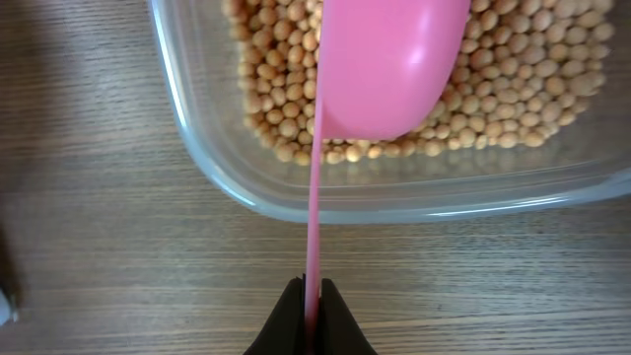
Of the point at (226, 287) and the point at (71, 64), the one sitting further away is the point at (226, 287).
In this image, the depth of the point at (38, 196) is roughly 18 cm.
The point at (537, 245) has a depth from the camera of 18 cm.
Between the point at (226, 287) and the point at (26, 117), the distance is 14 cm.
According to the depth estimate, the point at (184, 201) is 18 cm from the camera.
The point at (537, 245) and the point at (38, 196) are 28 cm apart.
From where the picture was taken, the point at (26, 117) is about 17 cm away.
